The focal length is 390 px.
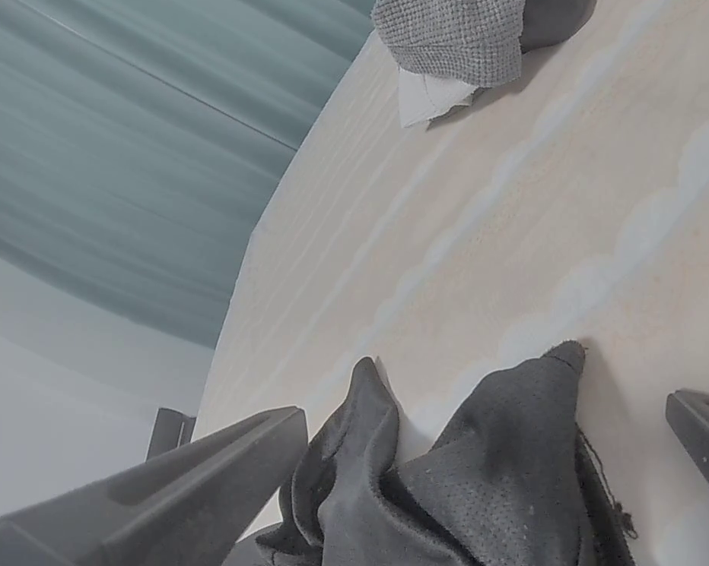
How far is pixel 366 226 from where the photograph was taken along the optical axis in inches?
12.67

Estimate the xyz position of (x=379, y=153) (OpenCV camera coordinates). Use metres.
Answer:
(0.021, -0.126, 0.376)

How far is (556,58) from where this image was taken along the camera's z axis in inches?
6.12

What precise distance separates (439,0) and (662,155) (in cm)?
13.1

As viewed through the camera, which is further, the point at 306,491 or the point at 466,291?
the point at 306,491

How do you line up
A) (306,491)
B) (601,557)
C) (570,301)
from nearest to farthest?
1. (601,557)
2. (570,301)
3. (306,491)

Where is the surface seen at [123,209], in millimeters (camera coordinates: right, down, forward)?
(-1137, -312, 1858)

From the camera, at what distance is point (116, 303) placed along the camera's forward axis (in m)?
2.396

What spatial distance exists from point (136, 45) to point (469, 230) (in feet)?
5.369

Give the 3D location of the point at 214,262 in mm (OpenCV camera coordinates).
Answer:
(-731, -91, 2089)

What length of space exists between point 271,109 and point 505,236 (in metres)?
1.479

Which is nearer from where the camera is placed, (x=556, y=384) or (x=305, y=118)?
(x=556, y=384)

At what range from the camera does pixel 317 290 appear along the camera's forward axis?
0.394m

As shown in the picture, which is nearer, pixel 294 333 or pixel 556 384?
pixel 556 384

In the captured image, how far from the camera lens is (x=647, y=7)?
105mm

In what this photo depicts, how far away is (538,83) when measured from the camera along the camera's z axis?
0.537 ft

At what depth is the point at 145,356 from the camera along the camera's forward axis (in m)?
2.402

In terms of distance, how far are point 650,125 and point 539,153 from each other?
0.054m

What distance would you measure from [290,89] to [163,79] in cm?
50.7

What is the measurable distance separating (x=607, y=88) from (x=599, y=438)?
0.420 ft

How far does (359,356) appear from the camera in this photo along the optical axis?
0.811 feet

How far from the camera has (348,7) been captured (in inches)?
44.58

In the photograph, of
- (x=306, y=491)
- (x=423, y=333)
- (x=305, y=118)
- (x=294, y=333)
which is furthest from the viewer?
(x=305, y=118)
